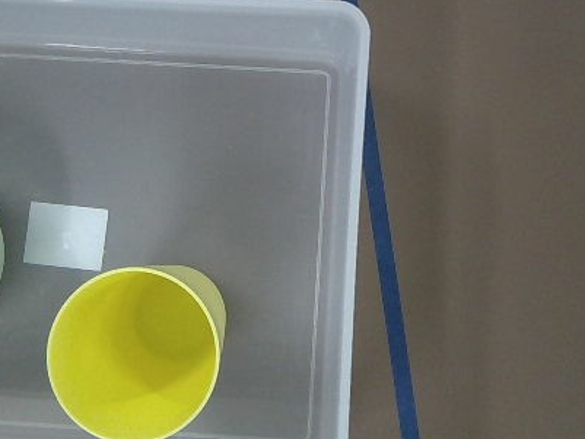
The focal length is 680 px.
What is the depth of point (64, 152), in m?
0.393
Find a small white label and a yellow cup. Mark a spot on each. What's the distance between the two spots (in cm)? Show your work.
Small white label: pixel (63, 232), depth: about 39.1 cm
Yellow cup: pixel (137, 334), depth: about 37.7 cm
Gap across the image: about 7.2 cm
Depth gap = 39.1 - 37.7 = 1.4 cm
Straight-line distance = sqrt(gap across the image^2 + depth gap^2) = sqrt(7.2^2 + 1.4^2) = 7.3 cm
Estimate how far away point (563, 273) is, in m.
0.383
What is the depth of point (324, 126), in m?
0.391
